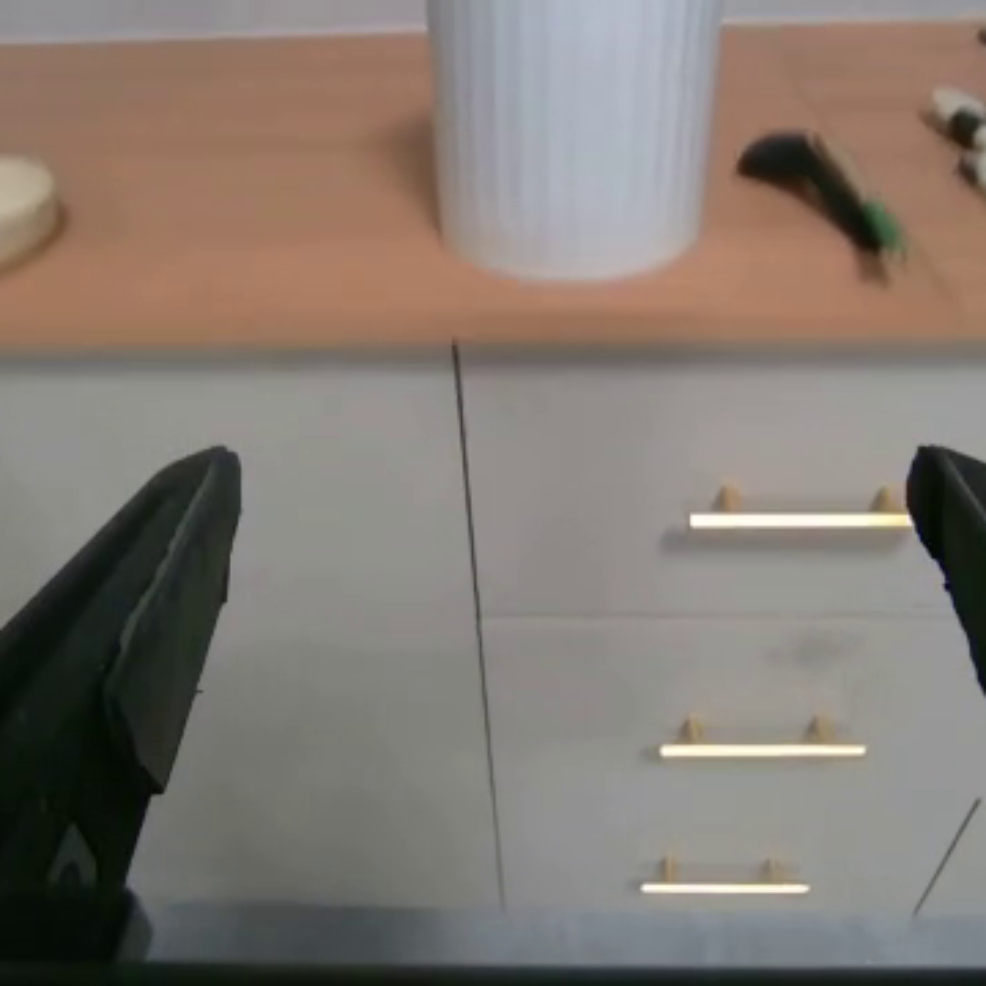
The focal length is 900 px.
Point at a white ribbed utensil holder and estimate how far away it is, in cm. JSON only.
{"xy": [576, 80], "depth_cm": 38.2}
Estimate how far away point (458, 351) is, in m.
0.45
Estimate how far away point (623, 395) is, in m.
0.47
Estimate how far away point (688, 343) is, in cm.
43.2
